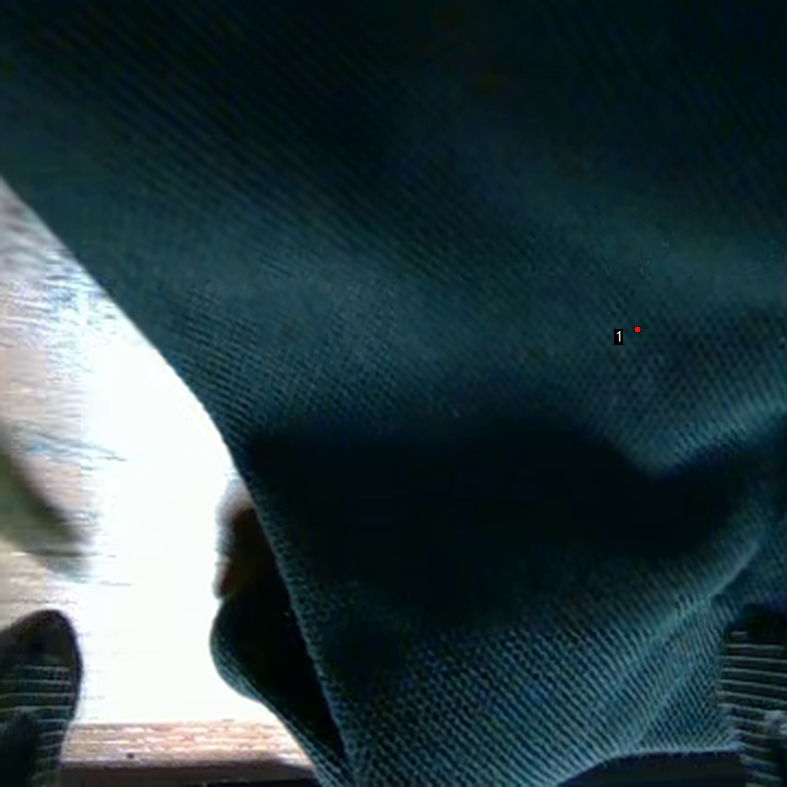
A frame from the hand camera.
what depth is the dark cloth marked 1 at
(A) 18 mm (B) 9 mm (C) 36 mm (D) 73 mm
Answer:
D
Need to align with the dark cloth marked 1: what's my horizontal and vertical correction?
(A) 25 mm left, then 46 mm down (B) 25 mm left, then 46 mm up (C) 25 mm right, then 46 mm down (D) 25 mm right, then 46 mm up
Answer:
D
